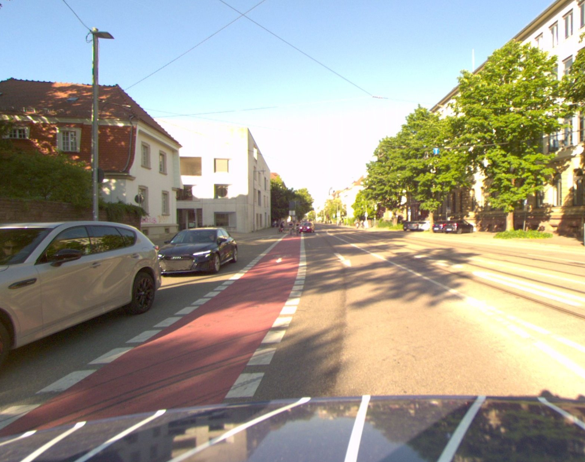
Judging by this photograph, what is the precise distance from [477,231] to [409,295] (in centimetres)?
3413

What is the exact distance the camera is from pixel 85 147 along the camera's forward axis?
24.1 meters

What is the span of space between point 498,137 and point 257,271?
1998cm

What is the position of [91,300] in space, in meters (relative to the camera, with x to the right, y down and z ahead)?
(-2.74, 0.99, 5.66)

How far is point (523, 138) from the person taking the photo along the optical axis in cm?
2233

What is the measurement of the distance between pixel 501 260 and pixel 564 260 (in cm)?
250

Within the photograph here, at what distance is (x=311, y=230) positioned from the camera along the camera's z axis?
147ft

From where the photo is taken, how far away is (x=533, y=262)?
11088mm

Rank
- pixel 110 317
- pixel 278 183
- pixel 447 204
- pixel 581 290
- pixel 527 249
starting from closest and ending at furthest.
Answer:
pixel 110 317, pixel 581 290, pixel 527 249, pixel 447 204, pixel 278 183

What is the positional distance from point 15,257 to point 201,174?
4228 cm

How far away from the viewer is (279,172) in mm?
81693

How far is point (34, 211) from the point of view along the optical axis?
15.2 meters

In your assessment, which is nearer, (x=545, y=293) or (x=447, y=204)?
(x=545, y=293)

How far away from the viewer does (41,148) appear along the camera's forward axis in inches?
951

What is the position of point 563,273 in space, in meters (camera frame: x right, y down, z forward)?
(8.05, 1.28, 8.68)

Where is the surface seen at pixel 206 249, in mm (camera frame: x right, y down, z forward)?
(-2459, 566, 11385)

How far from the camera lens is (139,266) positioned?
683cm

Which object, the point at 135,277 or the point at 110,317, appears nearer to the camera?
the point at 110,317

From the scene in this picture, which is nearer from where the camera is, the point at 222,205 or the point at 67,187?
the point at 67,187

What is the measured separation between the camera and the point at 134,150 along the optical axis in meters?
24.0

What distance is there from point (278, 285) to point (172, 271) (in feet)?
10.2

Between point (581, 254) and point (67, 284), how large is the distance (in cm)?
1841

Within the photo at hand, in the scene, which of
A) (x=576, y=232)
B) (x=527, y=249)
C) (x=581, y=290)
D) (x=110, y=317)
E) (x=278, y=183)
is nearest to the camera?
(x=110, y=317)
